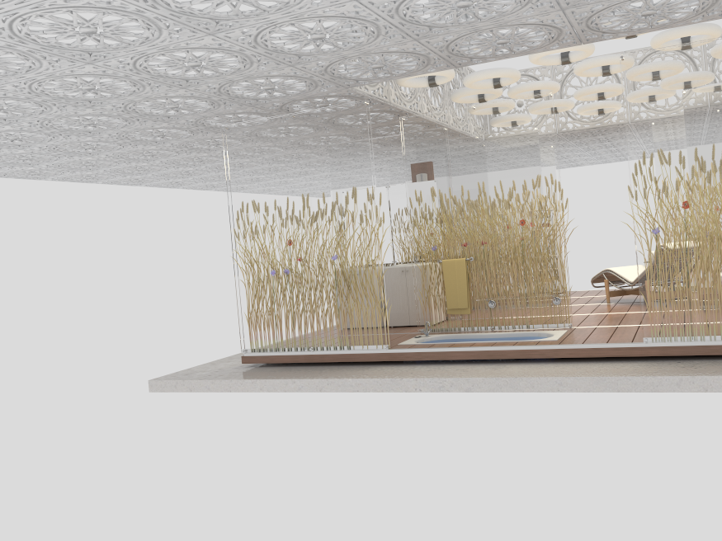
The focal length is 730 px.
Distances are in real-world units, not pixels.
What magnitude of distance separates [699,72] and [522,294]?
3.01 m

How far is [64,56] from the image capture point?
576 cm

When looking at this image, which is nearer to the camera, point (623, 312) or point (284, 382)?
point (284, 382)

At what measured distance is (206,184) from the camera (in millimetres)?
16159

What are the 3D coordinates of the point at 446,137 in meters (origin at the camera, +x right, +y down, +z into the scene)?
(1.00, -1.56, 8.51)

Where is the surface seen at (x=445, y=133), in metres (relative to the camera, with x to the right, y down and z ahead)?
(0.99, -1.61, 8.51)

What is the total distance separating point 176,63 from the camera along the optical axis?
6.26 metres

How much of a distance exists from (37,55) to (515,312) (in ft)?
17.9

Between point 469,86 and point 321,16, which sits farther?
point 469,86

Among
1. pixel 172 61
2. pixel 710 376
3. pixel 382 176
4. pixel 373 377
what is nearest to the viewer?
pixel 710 376

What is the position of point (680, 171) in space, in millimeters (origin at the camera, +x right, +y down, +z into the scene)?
(2800, -865, 6387)

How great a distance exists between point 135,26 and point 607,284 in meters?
7.45

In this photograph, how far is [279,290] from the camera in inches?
320

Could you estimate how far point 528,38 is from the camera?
6.39 m

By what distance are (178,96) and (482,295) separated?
4.00 meters

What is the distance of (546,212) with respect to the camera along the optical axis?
8.11 m

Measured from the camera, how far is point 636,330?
24.5ft

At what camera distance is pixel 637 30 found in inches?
254

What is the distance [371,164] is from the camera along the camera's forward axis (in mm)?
7649

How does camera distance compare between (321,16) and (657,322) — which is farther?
(657,322)

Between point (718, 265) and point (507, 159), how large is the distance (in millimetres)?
2691

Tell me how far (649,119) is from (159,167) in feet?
28.5

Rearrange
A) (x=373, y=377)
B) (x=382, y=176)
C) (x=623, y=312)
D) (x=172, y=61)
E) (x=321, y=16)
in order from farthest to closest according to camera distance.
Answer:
(x=382, y=176) → (x=623, y=312) → (x=373, y=377) → (x=172, y=61) → (x=321, y=16)
